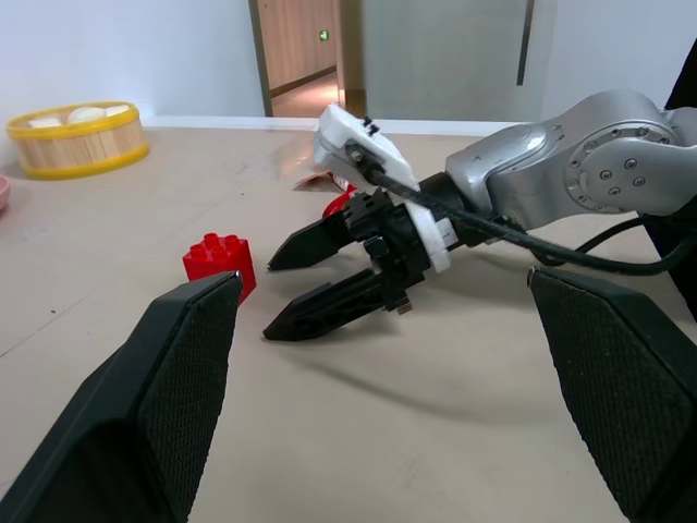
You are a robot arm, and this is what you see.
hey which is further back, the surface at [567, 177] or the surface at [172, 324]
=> The surface at [567, 177] is deeper.
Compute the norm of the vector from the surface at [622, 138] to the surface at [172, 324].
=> 21.6 centimetres
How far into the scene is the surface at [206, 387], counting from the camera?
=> About 7.8 centimetres.
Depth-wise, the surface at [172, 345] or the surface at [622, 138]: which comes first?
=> The surface at [172, 345], I think.
